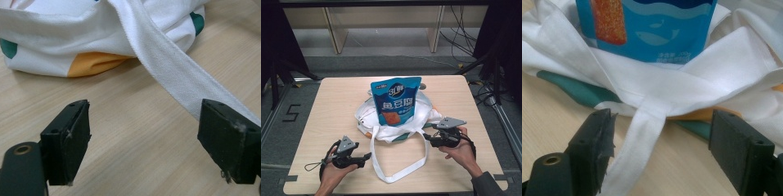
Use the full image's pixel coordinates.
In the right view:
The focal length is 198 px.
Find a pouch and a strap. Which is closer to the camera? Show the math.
Pouch: at (664, 27), depth ≈ 18.2 cm
Strap: at (641, 137), depth ≈ 14.0 cm
Depths: 14.0 < 18.2
Closer to the camera: strap
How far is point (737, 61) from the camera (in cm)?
19.6
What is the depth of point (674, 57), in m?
0.20
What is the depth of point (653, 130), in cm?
14.6
